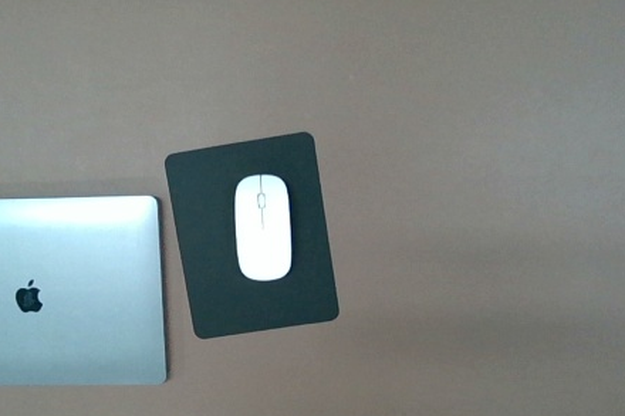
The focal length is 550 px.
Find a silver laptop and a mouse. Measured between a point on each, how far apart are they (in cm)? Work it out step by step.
Silver laptop: at (37, 291), depth ≈ 60.9 cm
Mouse: at (262, 193), depth ≈ 58.1 cm
Difference across the image ≈ 27.1 cm
Depth difference = 60.9 - 58.1 = 2.8 cm
Distance = √(difference across the image² + depth difference²) = √(27.1² + 2.8²) = 27.2 cm
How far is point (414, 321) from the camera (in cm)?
61.3
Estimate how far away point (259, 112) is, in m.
0.59
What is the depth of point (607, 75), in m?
0.58
